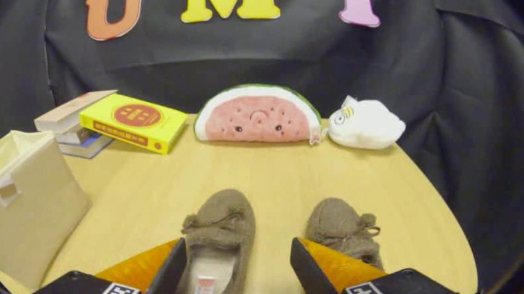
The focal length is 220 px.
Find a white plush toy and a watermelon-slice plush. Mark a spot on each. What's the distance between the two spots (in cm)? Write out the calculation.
White plush toy: at (365, 123), depth ≈ 43.4 cm
Watermelon-slice plush: at (258, 115), depth ≈ 47.3 cm
Gap in the image plane ≈ 24.9 cm
Depth gap = 47.3 − 43.4 = 3.9 cm
Total distance = √(gap in the image plane² + depth gap²) = √(24.9² + 3.9²) = 25.2 cm
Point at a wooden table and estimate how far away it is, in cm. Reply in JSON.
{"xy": [277, 176], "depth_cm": 40.4}
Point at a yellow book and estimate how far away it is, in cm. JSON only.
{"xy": [134, 122], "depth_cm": 48.9}
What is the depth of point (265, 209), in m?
0.321
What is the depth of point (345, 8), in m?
0.539
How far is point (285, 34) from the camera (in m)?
0.636
